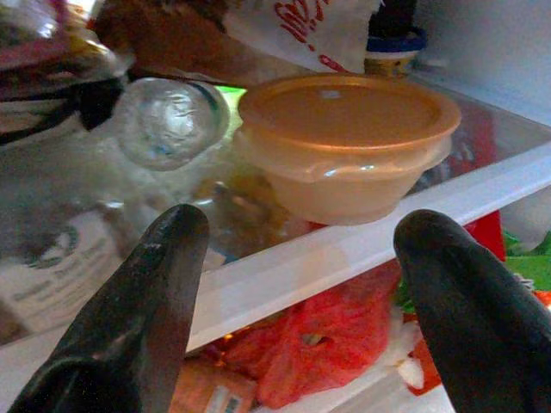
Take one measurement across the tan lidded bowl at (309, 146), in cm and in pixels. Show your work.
True size ≈ 10.7 cm
Endpoints: (234, 139), (443, 160)
Size in pixels = √((443 - 234)² + (160 - 139)²) = 210 px
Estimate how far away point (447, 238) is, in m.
0.081
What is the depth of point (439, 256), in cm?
7.8
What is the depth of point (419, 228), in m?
0.092
